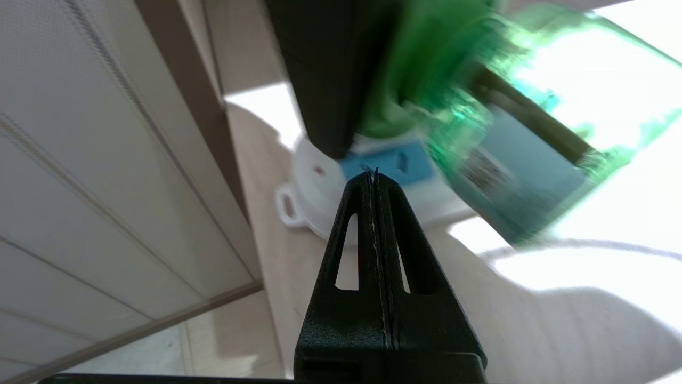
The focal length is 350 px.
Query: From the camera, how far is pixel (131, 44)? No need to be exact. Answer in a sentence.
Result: The depth of pixel (131, 44) is 339 mm.
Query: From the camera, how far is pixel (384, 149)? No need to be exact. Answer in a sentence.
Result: The depth of pixel (384, 149) is 142 mm.
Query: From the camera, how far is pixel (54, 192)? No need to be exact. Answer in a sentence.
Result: The depth of pixel (54, 192) is 433 mm.
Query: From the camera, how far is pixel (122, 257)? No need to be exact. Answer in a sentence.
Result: The depth of pixel (122, 257) is 583 mm.
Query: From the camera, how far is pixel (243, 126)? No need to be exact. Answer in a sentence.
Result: The depth of pixel (243, 126) is 218 mm.
